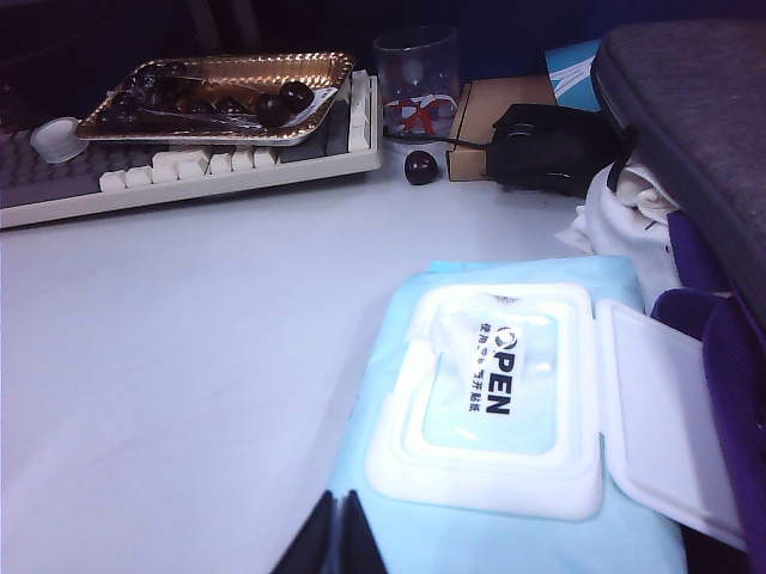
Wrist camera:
**Question:** Looking at the picture, is the sky blue wet wipes packet to the right or to the left of the fingertips?
**Answer:** right

**Question:** Is the gripper on the left-hand side of the grey bag at (695, 118)?
**Answer:** yes

**Question:** I need the black mouse at the grey bag at (695, 118). Do I move it left or right in the picture?
**Answer:** right

**Question:** Looking at the sky blue wet wipes packet, would the black mouse have to come closer to the camera or go farther from it to end up there?
**Answer:** closer

